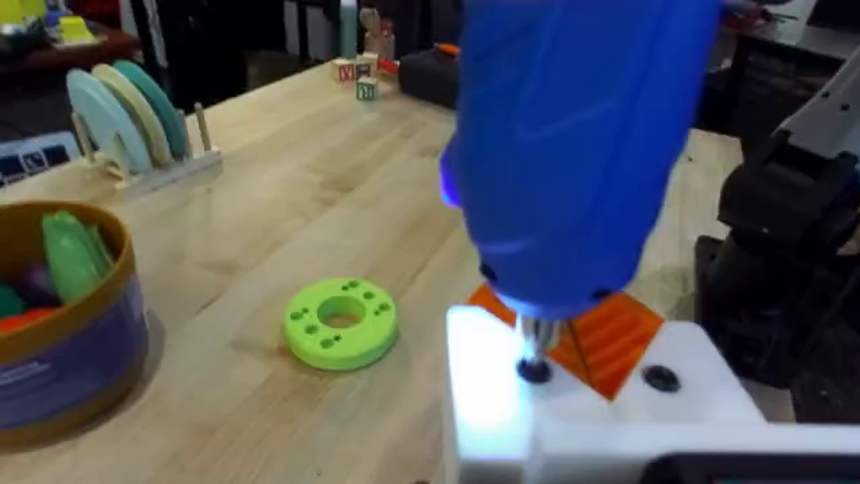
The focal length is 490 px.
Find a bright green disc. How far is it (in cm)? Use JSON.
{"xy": [341, 320], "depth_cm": 40.0}
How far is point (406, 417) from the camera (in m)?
0.336
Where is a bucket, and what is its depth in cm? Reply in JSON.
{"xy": [81, 344], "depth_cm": 27.4}
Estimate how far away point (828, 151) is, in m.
0.363
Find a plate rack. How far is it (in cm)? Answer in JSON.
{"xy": [169, 174], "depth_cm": 55.5}
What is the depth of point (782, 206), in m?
0.359
